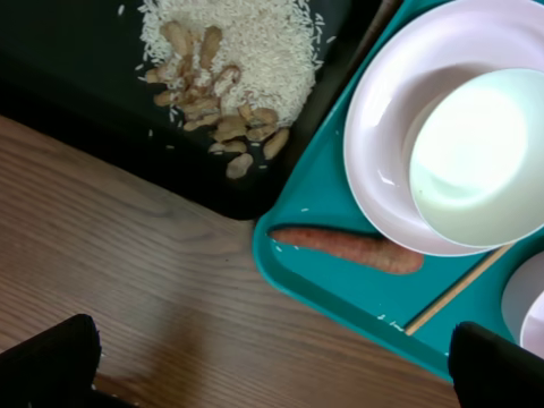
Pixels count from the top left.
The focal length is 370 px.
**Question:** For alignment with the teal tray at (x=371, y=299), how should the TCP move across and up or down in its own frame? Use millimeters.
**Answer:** 86 mm to the right and 150 mm down

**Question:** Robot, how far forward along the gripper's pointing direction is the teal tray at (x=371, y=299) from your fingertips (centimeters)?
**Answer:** about 18.9 cm

